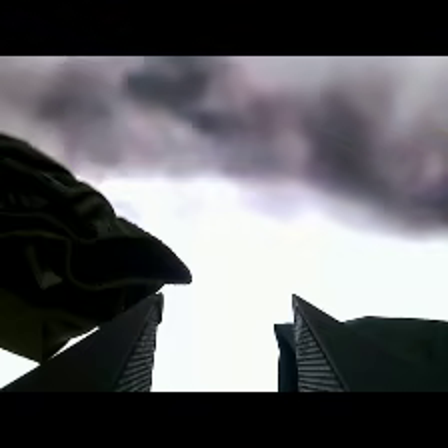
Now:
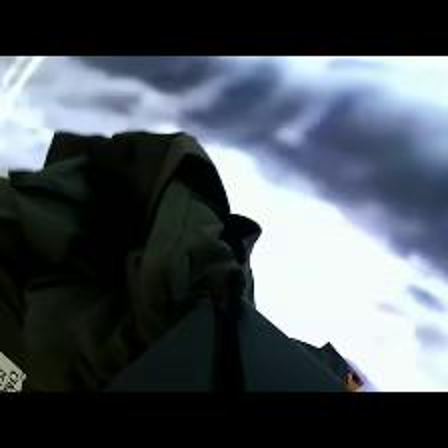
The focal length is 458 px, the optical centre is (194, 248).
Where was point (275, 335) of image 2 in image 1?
on the gripper
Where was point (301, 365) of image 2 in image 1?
on the gripper
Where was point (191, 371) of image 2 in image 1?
on the gripper
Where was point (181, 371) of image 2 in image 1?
on the gripper
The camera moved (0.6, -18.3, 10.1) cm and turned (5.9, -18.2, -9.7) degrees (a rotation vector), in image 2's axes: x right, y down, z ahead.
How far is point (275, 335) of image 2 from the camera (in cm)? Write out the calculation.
Same point in image 1: it moves with the camera, so can't triangulate
Depth by eye: about 13.4 cm
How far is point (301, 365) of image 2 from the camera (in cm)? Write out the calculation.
Same point in image 1: it moves with the camera, so can't triangulate
Depth by eye: about 11.5 cm
